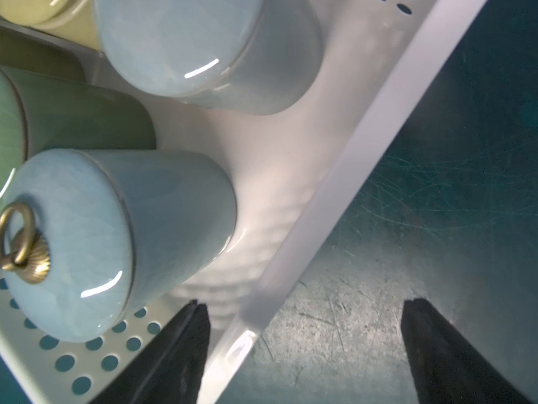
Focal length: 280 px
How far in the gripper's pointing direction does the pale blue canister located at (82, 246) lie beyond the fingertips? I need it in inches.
0.8 in

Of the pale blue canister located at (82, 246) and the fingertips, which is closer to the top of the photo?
the pale blue canister located at (82, 246)

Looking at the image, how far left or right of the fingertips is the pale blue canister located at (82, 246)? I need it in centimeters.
8.4 cm left

